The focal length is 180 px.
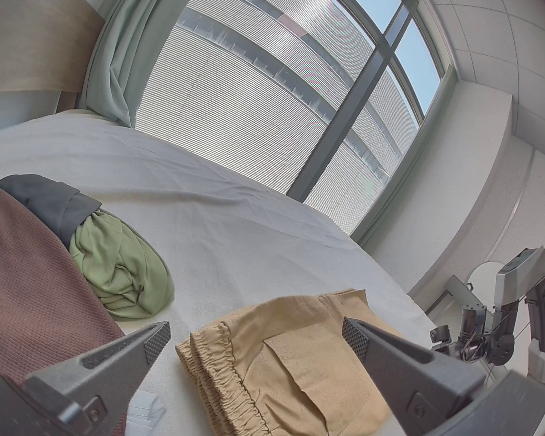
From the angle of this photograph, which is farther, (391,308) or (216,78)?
(216,78)

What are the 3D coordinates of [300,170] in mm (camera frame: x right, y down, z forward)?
(236, -400, 1526)

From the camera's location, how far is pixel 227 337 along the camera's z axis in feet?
0.439

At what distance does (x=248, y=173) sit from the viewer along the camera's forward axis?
132.1cm

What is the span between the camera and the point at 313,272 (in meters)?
0.462

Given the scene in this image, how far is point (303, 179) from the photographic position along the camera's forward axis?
1515mm

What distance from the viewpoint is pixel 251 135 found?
1.186 m

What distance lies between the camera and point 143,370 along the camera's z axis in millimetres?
51

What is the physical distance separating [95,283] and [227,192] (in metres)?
0.533

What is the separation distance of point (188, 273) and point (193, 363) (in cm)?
14.3

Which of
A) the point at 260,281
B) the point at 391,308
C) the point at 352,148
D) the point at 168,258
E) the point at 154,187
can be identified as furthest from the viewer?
the point at 352,148

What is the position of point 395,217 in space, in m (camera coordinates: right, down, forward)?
(1.356, -0.022, 1.853)

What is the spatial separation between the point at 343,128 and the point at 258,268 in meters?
1.399

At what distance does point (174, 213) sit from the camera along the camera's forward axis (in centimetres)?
33.2

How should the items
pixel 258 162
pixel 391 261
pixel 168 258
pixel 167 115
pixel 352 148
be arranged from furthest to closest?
1. pixel 391 261
2. pixel 352 148
3. pixel 258 162
4. pixel 167 115
5. pixel 168 258

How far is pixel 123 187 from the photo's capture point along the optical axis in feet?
0.904

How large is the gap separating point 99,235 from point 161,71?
1.069 meters

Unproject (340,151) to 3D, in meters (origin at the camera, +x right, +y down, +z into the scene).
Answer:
(0.567, -0.558, 1.472)

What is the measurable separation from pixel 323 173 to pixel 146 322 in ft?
5.110

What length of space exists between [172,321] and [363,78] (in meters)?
1.895

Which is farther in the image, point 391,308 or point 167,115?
point 167,115

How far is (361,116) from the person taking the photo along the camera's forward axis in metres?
1.384

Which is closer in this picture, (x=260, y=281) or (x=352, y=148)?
(x=260, y=281)
